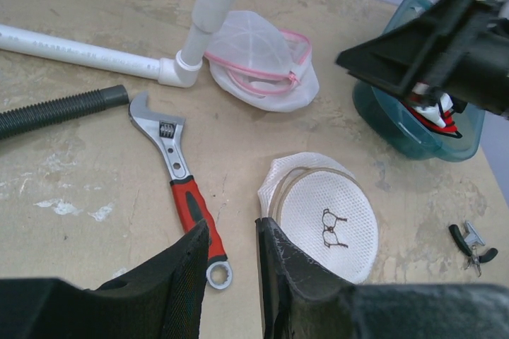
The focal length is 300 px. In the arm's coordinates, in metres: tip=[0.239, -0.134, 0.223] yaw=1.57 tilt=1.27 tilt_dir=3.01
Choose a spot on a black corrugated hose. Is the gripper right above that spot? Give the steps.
Black corrugated hose: pixel (8, 123)
Spot straight below the gripper: (167, 268)
Error right in the image ≈ -0.171 m
Error up in the image ≈ 0.124 m
Image right, in the arm's axes = (cos(yaw), sin(yaw)) = (cos(1.57), sin(1.57)) = (0.001, 1.000)
Image up, in the arm's axes = (-sin(yaw), cos(yaw)) = (-1.000, 0.001)
Move = error right × image right + error up × image up = -0.171 × (0.001, 1.000) + 0.124 × (-1.000, 0.001) = (-0.124, -0.171) m
New position = tip + move = (0.239, -0.134) + (-0.124, -0.171) = (0.115, -0.305) m
Distance to move = √((-0.124)² + (-0.171)²) = 0.211 m
Lined up (within 0.02 m)? 0.211 ≥ 0.02, so no
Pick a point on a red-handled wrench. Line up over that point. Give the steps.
Red-handled wrench: pixel (160, 126)
Spot straight below the gripper: (167, 268)
Error right in the image ≈ -0.029 m
Error up in the image ≈ 0.162 m
Image right, in the arm's axes = (cos(yaw), sin(yaw)) = (cos(1.57), sin(1.57)) = (0.001, 1.000)
Image up, in the arm's axes = (-sin(yaw), cos(yaw)) = (-1.000, 0.001)
Move = error right × image right + error up × image up = -0.029 × (0.001, 1.000) + 0.162 × (-1.000, 0.001) = (-0.162, -0.029) m
New position = tip + move = (0.239, -0.134) + (-0.162, -0.029) = (0.077, -0.163) m
Distance to move = √((-0.162)² + (-0.029)²) = 0.165 m
Lined up before moving (within 0.02 m)? 0.165 ≥ 0.02, so no
